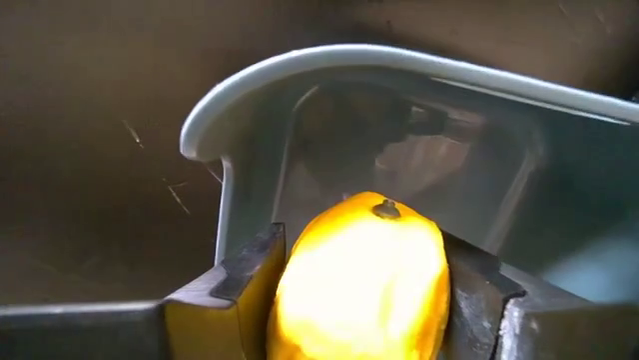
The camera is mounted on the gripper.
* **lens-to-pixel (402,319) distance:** 7.1 centimetres
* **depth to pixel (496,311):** 6.3 centimetres
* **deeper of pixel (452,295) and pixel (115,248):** Pixel (115,248)
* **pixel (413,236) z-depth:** 7.8 centimetres
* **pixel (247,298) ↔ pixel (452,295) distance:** 4.9 centimetres
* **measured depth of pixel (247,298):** 6.3 centimetres
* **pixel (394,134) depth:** 14.1 centimetres
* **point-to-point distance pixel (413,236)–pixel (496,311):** 2.3 centimetres
